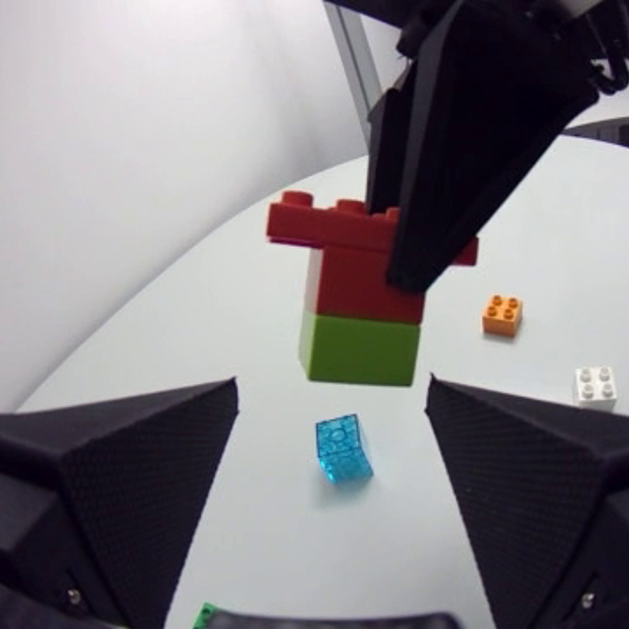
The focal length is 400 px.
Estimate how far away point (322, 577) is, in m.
0.209
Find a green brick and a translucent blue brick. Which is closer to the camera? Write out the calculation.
Green brick: at (357, 350), depth ≈ 11.0 cm
Translucent blue brick: at (341, 456), depth ≈ 25.3 cm
Comparison: 11.0 < 25.3
Closer to the camera: green brick
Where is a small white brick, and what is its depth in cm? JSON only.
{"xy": [594, 378], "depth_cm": 24.3}
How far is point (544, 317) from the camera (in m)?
0.336
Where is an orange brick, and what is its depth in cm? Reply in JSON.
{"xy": [505, 306], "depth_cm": 34.0}
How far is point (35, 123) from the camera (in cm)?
48.1
